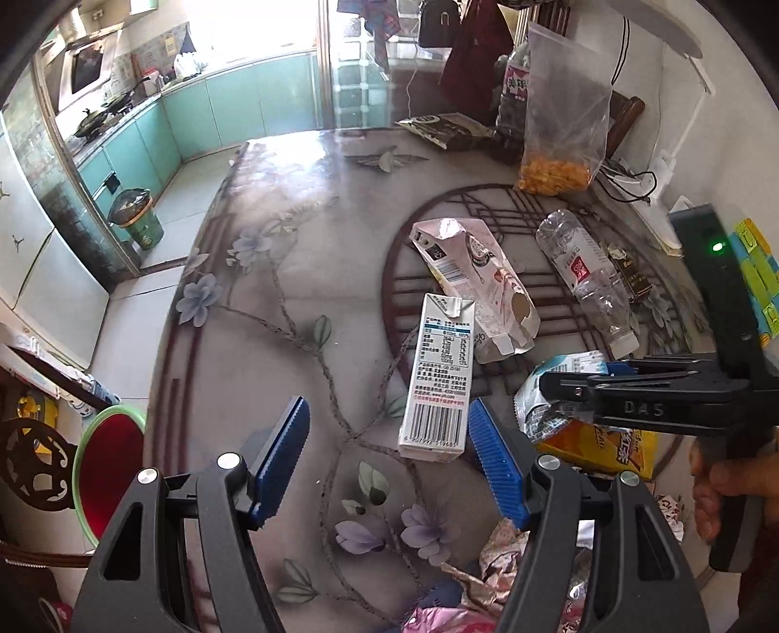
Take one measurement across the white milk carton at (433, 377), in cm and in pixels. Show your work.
True size ≈ 3.7 cm
Edges: (411, 374), (470, 384)
Size in the image = sqrt((470 - 411)^2 + (384 - 374)^2) = 60 px
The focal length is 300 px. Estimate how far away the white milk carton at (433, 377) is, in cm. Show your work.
Depth = focal length * true size / size in the image = 300 * 3.7 / 60 = 18.5 cm
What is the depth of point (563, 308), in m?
0.278
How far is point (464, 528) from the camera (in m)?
0.178
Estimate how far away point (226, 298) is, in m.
0.271
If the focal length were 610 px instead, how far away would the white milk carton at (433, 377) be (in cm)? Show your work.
Depth = focal length * true size / size in the image = 610 * 3.7 / 60 = 37.6 cm
